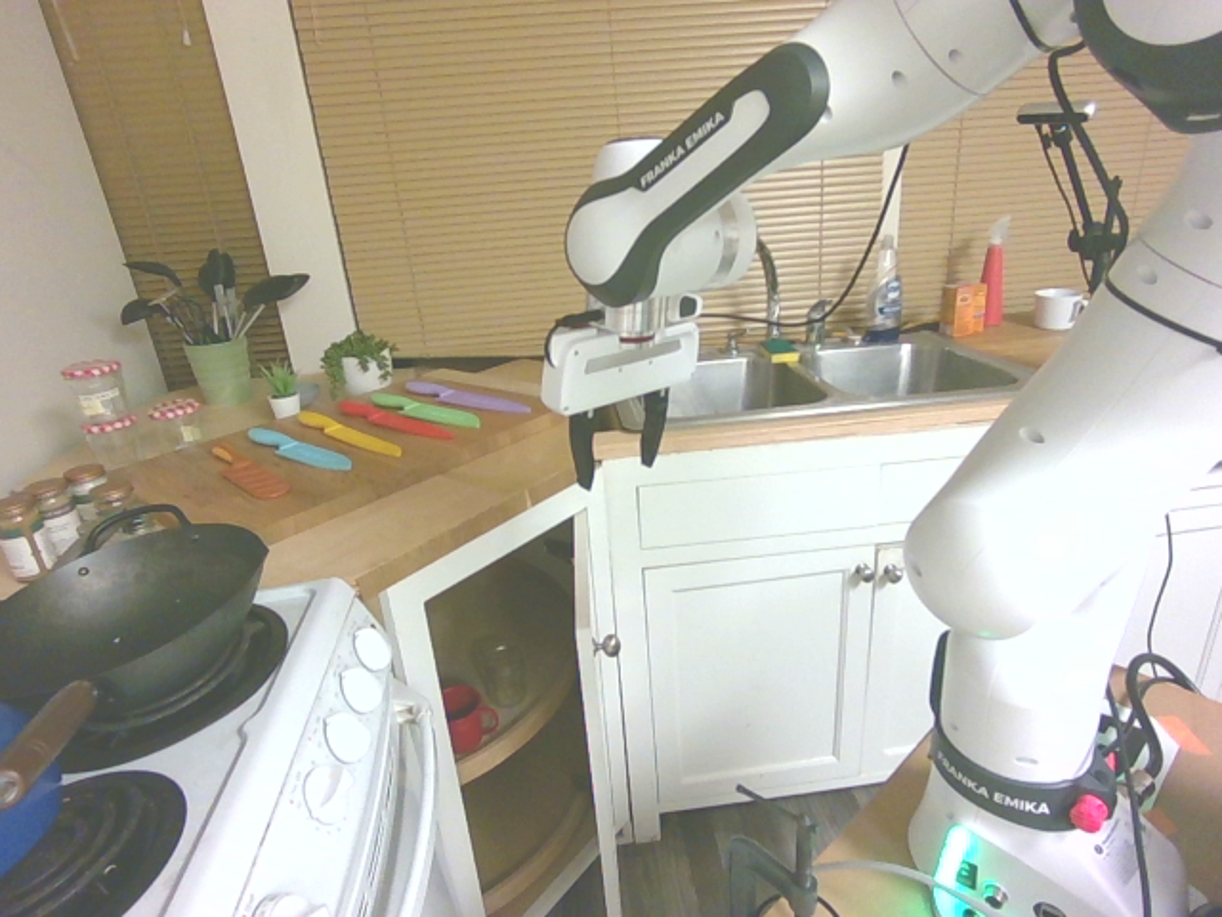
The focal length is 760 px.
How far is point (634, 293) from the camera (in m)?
0.618
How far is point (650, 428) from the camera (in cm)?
86.7
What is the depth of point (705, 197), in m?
0.544
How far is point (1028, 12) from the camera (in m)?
0.428
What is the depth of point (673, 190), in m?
0.557
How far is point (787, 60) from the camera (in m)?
0.487
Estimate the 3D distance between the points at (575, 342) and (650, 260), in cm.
16.2
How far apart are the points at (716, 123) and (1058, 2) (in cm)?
20.5
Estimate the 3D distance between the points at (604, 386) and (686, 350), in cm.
12.1
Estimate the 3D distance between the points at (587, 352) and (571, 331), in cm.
2.5
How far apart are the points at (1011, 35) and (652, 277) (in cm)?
28.3
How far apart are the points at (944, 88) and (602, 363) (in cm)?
39.4
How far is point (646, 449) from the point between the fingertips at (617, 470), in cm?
4.4
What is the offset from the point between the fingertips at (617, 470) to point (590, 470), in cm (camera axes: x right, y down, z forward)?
-2.9, -0.1, -4.5
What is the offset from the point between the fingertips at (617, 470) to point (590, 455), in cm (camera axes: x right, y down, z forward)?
-2.9, -1.7, -5.3
